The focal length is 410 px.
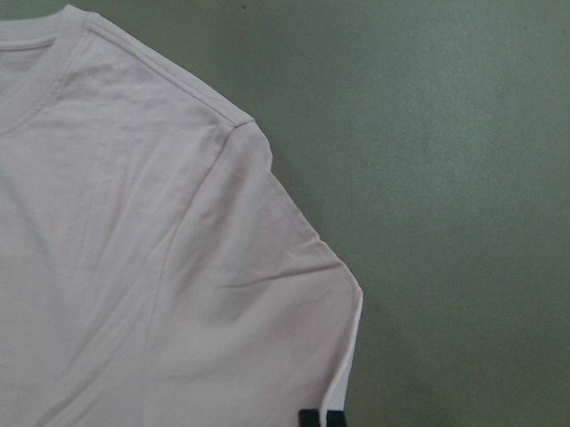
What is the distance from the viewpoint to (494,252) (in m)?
0.21

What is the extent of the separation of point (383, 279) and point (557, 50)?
0.16 m

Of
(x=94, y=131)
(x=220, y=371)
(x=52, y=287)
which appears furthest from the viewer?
(x=94, y=131)

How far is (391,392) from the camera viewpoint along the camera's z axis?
202 mm

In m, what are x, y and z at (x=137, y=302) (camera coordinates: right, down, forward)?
(-0.081, 0.049, 0.225)

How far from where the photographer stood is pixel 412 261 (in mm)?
215

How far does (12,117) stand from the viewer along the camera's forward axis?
10.42 inches

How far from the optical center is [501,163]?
0.725ft

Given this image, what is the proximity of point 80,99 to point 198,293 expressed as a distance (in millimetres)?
148

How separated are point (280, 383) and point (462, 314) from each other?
0.10m

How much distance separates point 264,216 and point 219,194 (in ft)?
0.10

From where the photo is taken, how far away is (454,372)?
7.90 inches

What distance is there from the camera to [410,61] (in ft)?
0.79

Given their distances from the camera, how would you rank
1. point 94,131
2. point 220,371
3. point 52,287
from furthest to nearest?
1. point 94,131
2. point 52,287
3. point 220,371

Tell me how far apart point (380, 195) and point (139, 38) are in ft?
0.61

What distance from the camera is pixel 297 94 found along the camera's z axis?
245 mm

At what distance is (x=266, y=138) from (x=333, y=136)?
0.128 ft

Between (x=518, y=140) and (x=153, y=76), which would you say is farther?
(x=153, y=76)

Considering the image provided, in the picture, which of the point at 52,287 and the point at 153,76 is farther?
the point at 153,76

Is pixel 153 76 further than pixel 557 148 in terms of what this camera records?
Yes

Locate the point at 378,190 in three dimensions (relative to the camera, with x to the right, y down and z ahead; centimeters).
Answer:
(5.1, -1.2, 22.6)

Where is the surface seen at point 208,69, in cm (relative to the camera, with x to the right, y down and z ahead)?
(-4.8, -8.9, 25.7)

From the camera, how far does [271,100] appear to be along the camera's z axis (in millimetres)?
247
